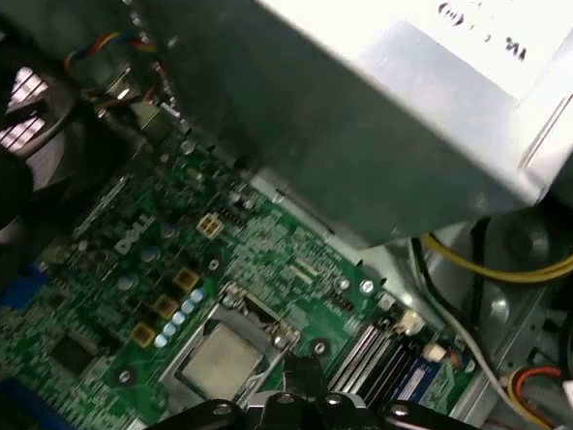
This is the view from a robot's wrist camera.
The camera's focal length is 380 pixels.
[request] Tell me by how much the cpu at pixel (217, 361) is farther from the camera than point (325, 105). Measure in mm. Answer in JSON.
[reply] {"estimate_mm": 92}
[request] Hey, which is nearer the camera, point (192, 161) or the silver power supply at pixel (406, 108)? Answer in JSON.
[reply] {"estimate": "silver power supply at pixel (406, 108)"}
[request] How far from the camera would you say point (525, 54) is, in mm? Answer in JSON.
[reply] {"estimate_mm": 91}
